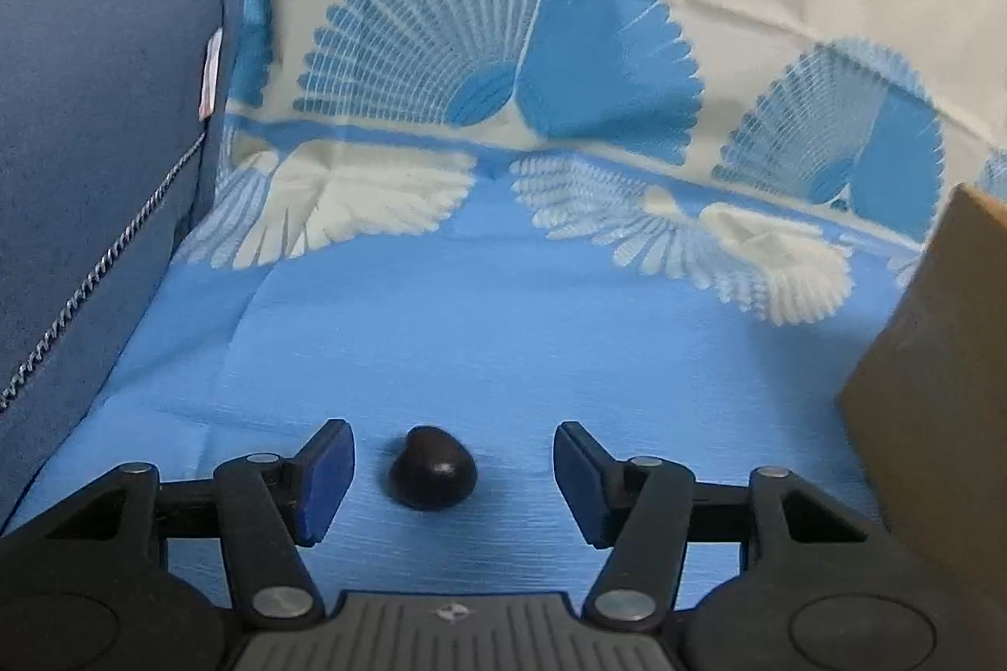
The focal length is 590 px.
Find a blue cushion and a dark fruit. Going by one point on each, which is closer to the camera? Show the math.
Blue cushion: pixel (5, 160), depth ≈ 14.2 cm
Dark fruit: pixel (433, 464), depth ≈ 18.3 cm
Depths: 14.2 < 18.3
Closer: blue cushion
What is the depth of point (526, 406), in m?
0.234
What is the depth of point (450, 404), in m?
0.229
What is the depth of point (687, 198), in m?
0.411
